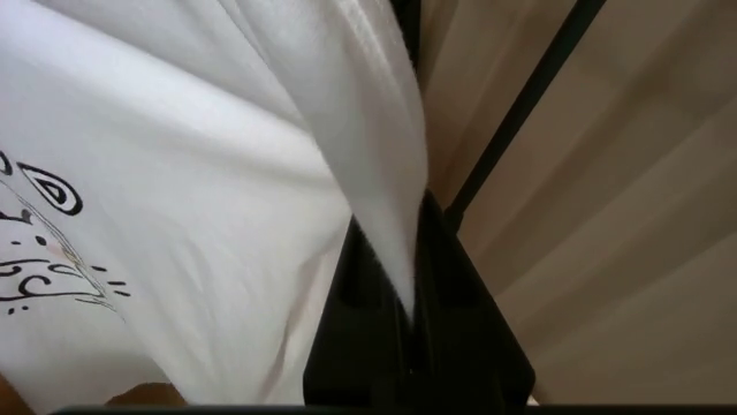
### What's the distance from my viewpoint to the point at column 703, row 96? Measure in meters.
That's 0.546 m.

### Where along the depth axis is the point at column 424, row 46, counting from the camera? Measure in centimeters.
Somewhere near 76.7 cm.

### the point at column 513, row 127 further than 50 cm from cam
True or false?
False

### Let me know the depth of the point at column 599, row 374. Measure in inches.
Estimated at 44.0 in.

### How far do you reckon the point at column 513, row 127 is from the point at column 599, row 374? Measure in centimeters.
The distance is about 109.9 cm.

